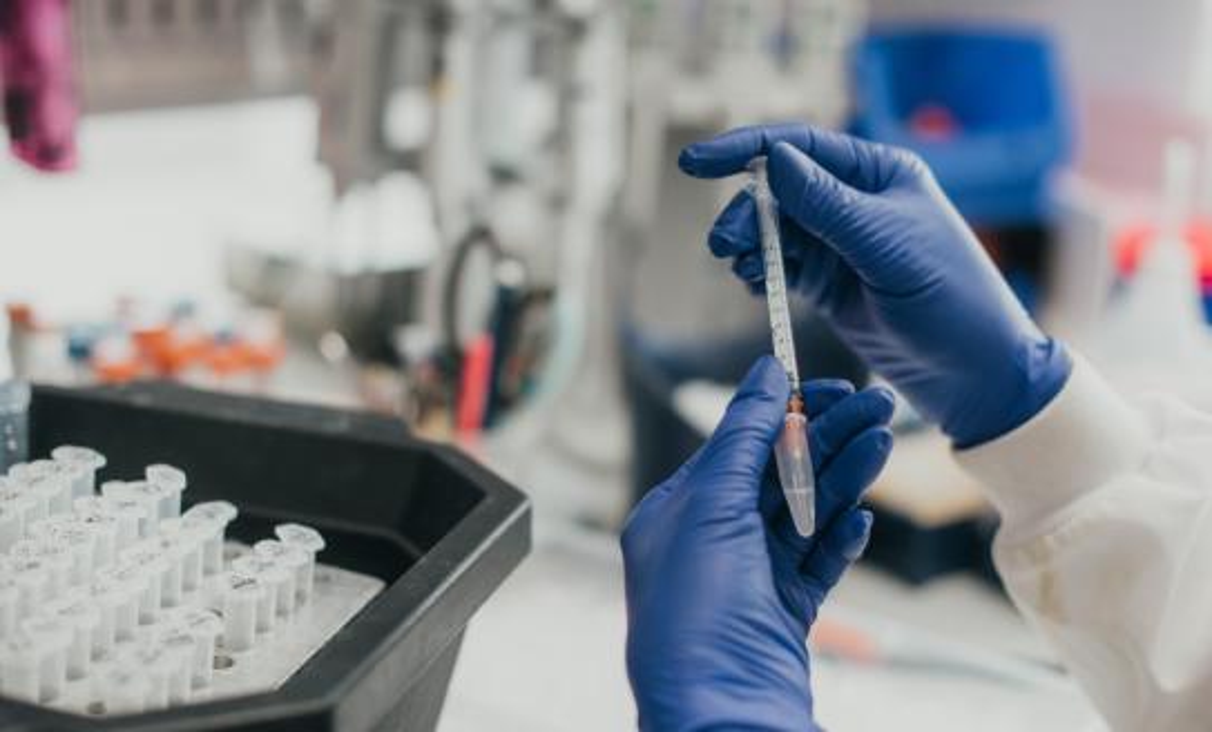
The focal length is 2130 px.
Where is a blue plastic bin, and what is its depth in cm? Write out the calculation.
Position in the image: (972, 112)
Edges: (867, 36), (1050, 175)
Size in the image = sqrt((1050 - 867)^2 + (175 - 36)^2) = 230 px
Real size ≈ 18.3 cm
Distance = focal length * real size / size in the image = 2130 * 18.3 / 230 = 169.5 cm
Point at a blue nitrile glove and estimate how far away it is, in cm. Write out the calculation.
Position in the image: (889, 273)
Edges: (724, 135), (1041, 407)
Size in the image = sqrt((1041 - 724)^2 + (407 - 135)^2) = 418 px
Real size ≈ 16.5 cm
Distance = focal length * real size / size in the image = 2130 * 16.5 / 418 = 84.1 cm
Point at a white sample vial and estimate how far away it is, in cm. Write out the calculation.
Position in the image: (50, 652)
Edges: (47, 617), (54, 699)
Size in the image = sqrt((54 - 47)^2 + (699 - 617)^2) = 82 px
Real size ≈ 2.4 cm
Distance = focal length * real size / size in the image = 2130 * 2.4 / 82 = 62.3 cm
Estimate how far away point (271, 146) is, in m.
1.52
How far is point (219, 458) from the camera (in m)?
0.77
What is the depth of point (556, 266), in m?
1.25
